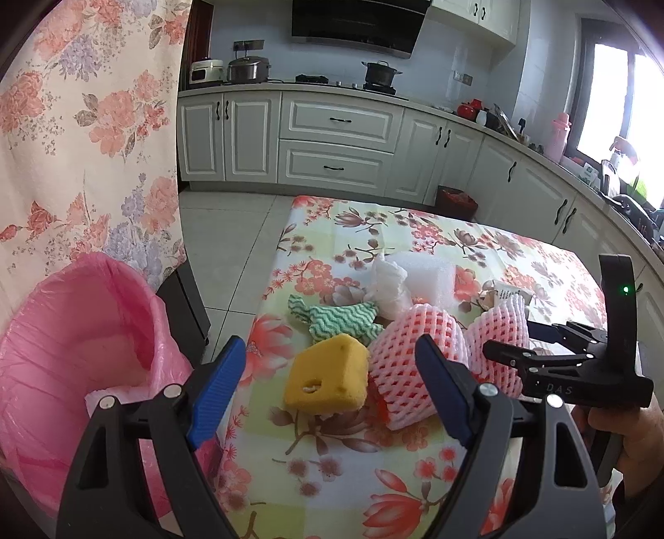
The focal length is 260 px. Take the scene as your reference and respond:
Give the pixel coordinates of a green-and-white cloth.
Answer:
[345, 319]

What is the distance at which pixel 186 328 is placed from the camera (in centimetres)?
66.2

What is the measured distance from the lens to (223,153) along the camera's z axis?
1.471 meters

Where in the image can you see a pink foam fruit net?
(407, 373)

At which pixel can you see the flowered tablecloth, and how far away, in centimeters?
[415,456], 16.3 centimeters

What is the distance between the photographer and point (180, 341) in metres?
0.620

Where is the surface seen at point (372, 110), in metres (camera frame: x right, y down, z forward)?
(0.250, -0.968, 1.284)

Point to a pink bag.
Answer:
[75, 332]

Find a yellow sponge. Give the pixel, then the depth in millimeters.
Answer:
(328,377), 159 millimeters

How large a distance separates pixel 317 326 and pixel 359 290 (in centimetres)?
9.6

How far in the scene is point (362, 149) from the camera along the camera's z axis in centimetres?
145.9

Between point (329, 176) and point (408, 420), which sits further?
point (329, 176)

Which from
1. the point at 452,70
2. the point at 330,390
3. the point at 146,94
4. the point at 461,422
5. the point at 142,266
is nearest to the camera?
the point at 461,422

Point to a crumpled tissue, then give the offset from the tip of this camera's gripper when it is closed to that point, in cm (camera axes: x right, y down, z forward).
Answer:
(388,286), offset (5.6, -2.2, 11.1)

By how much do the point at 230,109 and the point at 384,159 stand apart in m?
1.038

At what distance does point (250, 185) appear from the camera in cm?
165.7

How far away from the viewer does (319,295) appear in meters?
0.283

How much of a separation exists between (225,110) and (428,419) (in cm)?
174.9

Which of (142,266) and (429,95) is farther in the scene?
(429,95)

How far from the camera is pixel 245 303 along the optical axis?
1.016 m

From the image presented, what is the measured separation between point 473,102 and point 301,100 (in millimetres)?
1395

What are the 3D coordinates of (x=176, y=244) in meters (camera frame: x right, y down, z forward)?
(-0.361, -0.067, 0.521)

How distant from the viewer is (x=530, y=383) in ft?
0.398
